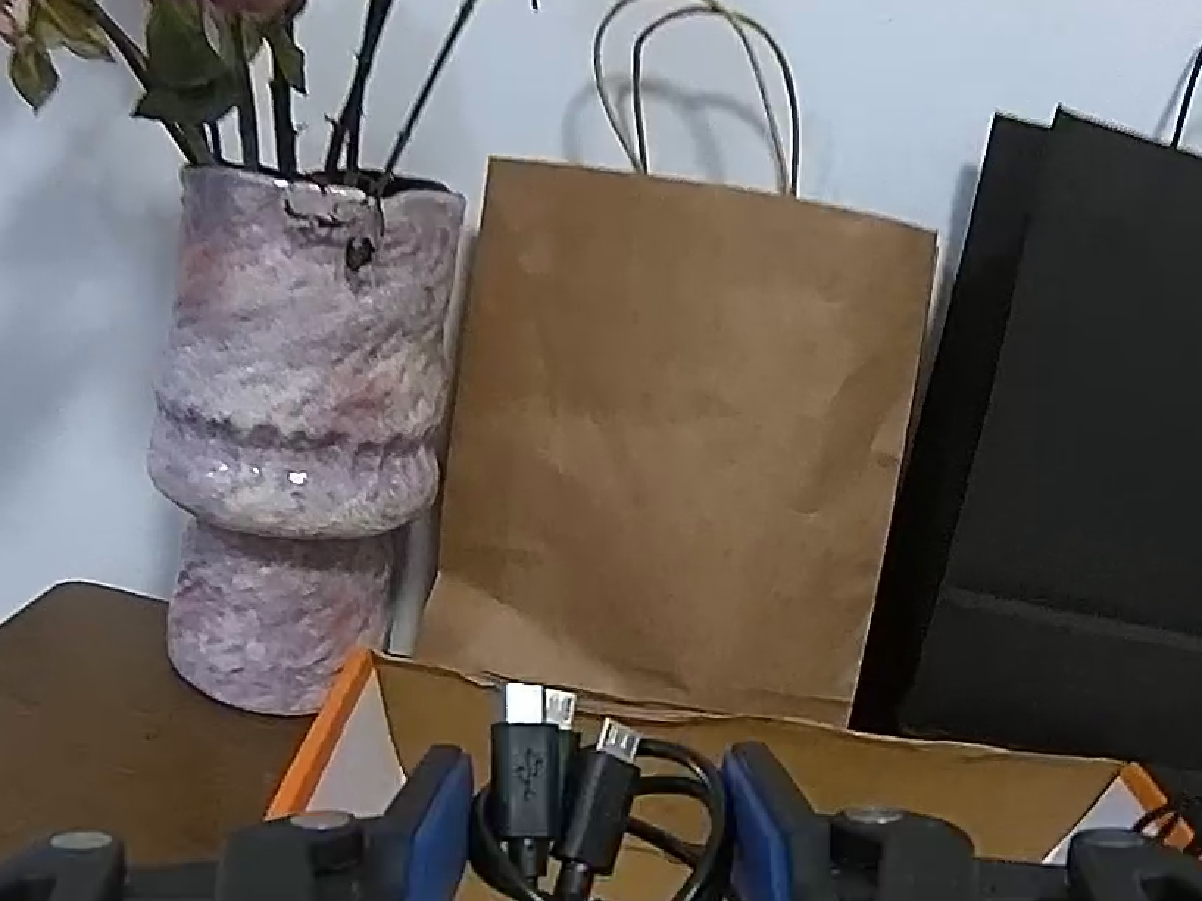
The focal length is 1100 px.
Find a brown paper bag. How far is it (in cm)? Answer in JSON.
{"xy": [683, 364], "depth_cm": 47.5}
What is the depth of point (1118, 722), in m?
0.44
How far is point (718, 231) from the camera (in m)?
0.46
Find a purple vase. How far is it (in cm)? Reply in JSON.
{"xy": [308, 358], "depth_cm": 42.4}
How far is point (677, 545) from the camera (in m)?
0.48
